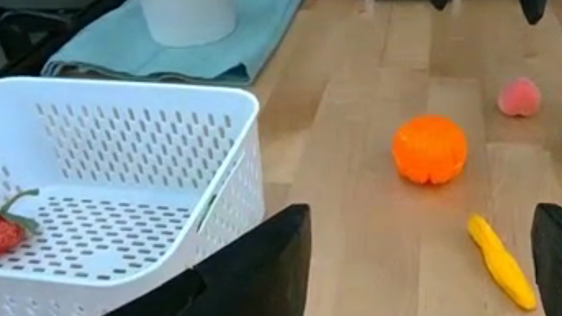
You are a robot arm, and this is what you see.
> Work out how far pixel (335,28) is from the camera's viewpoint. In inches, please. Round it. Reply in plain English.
Pixel (335,28) lies at roughly 23 in from the camera.
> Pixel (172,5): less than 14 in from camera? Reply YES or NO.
NO.
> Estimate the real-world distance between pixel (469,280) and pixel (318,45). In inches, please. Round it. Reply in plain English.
Measured in 3D, the distance from pixel (469,280) to pixel (318,45) is 13 in.
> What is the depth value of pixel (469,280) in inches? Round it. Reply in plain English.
Relative to the camera, pixel (469,280) sits at a depth of 12 in.
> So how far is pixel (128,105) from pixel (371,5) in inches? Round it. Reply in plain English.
The actual distance between pixel (128,105) and pixel (371,5) is close to 14 in.
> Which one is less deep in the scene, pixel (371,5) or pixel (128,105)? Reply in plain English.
Measured from the camera, the closer of pixel (371,5) and pixel (128,105) is pixel (128,105).
